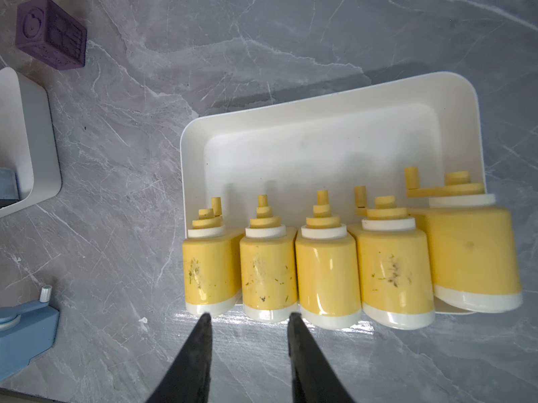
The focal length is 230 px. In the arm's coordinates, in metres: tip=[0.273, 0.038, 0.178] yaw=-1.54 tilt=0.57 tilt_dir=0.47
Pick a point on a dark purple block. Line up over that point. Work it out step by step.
Dark purple block: at (50, 35)
Where the gripper would land: (279, 271)
Error right in the picture ≈ -0.313 m
Error up in the picture ≈ 0.258 m
Picture right, in the arm's axes = (cos(yaw), sin(yaw)) = (cos(-1.54), sin(-1.54)) = (0.031, -1.000)
Picture up, in the arm's axes = (-sin(yaw), cos(yaw)) = (1.000, 0.031)
Move = error right * picture right + error up * picture up = -0.313 * (0.031, -1.000) + 0.258 * (1.000, 0.031) = (0.248, 0.321) m
Goal = tip + move = (0.273, 0.038) + (0.248, 0.321) = (0.521, 0.359) m
Distance to move = sqrt(0.248^2 + 0.321^2) = 0.406 m
Lined up to begin with (within 0.02 m)? 0.406 >= 0.02, so no
